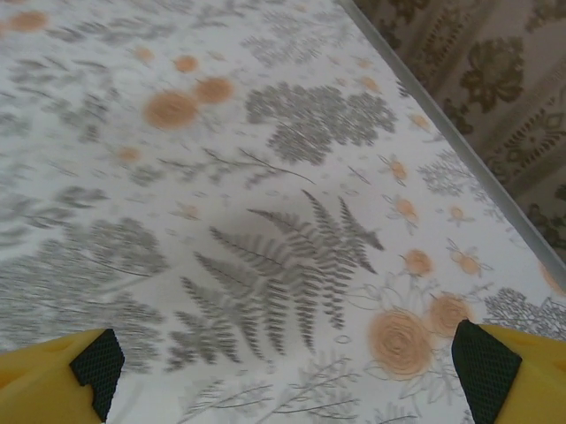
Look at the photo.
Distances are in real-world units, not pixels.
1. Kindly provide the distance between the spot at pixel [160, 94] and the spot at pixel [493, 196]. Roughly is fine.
288 millimeters
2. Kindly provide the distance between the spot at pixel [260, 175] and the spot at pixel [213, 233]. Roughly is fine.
58 millimeters
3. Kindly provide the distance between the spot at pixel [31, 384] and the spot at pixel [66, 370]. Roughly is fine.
8 millimeters
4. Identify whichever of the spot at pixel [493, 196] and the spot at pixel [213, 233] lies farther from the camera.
The spot at pixel [493, 196]
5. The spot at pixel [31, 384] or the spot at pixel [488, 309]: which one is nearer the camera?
The spot at pixel [31, 384]
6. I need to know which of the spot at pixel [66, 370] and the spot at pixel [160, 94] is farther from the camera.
The spot at pixel [160, 94]
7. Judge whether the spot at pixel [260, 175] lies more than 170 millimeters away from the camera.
Yes
